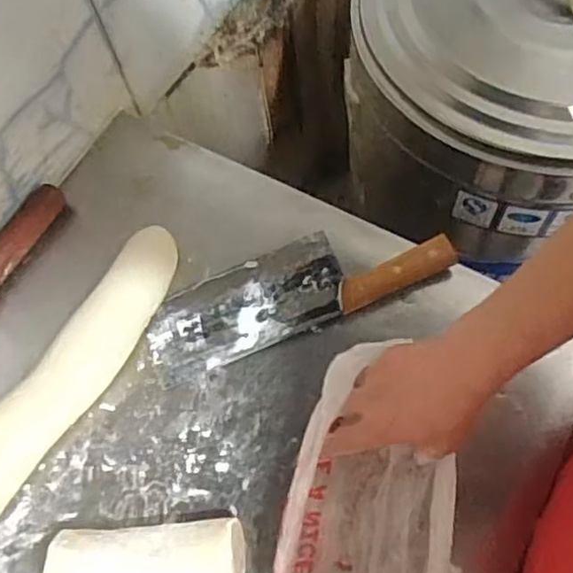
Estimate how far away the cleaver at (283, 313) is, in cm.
64.5
